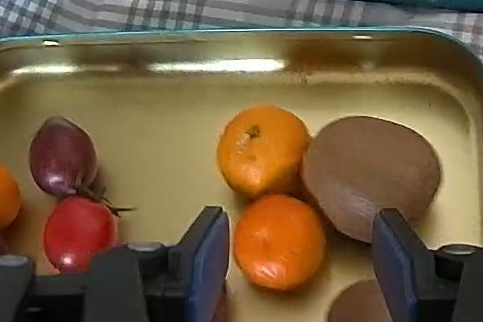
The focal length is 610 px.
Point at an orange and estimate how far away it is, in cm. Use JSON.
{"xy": [280, 238], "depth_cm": 23.8}
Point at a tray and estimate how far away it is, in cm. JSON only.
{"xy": [157, 98], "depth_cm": 33.1}
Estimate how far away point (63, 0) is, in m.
0.370
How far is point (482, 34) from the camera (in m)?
0.326
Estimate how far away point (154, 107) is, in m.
0.327
